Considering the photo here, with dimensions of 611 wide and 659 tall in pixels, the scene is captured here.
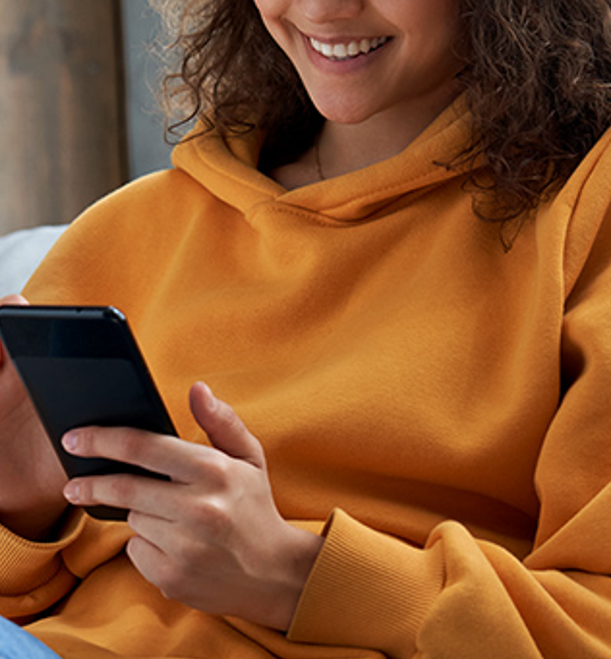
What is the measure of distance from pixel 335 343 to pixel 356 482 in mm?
115

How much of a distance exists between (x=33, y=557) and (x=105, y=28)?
1.52m

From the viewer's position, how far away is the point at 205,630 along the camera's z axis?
2.97ft

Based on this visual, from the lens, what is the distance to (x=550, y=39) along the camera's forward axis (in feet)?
3.38

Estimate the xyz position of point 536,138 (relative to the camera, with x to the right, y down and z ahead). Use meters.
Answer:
(0.18, -0.15, 1.00)

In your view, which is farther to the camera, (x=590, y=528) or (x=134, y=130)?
(x=134, y=130)

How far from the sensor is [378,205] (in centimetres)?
105

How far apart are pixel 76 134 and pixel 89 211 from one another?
3.65 feet

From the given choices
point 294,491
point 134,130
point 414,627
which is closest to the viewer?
point 414,627

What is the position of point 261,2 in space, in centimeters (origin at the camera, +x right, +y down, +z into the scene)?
(-4, -28, 109)

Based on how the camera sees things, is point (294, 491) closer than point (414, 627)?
No

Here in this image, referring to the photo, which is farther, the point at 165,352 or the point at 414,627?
the point at 165,352

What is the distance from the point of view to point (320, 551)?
2.73ft

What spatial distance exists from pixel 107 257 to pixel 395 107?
0.98ft

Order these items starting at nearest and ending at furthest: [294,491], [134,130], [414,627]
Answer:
1. [414,627]
2. [294,491]
3. [134,130]

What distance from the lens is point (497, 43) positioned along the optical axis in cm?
102

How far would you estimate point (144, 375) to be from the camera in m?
0.79

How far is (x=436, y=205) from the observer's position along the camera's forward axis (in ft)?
3.43

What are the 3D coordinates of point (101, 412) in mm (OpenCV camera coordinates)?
(-132, 54, 826)

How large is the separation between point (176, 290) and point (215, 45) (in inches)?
12.3

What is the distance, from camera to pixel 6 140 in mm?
2201

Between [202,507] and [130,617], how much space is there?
0.17m

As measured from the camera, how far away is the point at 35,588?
3.37 ft
